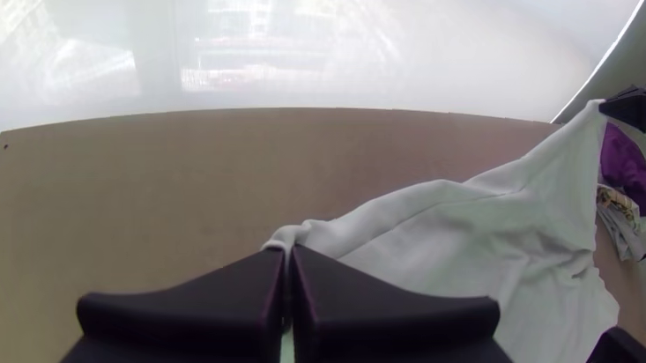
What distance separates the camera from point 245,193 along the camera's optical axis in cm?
26.7

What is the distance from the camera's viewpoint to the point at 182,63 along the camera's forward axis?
0.461 metres

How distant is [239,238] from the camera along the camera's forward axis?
0.801ft

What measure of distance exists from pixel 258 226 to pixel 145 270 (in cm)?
10.4

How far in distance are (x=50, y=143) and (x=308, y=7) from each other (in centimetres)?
42.3

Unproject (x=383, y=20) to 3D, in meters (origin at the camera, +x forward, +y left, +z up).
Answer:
(0.490, -0.118, 0.289)

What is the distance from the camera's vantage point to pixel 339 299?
0.178 ft

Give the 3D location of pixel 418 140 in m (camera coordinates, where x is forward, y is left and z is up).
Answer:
(0.363, -0.119, 0.050)

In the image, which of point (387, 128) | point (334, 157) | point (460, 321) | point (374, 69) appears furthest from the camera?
point (374, 69)

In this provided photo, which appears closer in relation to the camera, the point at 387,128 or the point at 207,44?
the point at 387,128

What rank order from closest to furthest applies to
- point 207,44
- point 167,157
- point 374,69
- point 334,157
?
point 167,157 → point 334,157 → point 207,44 → point 374,69

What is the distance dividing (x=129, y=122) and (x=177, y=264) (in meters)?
0.167

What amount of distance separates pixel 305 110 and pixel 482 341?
320 mm

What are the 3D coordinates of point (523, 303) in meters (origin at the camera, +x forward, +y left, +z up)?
(0.252, -0.217, -0.128)

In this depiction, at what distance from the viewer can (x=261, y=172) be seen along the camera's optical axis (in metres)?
0.282

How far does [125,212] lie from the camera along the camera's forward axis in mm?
224

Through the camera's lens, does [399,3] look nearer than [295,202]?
No

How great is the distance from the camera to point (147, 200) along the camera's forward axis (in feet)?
0.776

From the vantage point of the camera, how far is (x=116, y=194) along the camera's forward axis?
9.02 inches

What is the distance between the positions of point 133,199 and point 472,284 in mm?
317

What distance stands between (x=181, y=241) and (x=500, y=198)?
11.74 inches

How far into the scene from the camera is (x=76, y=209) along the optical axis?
209 millimetres
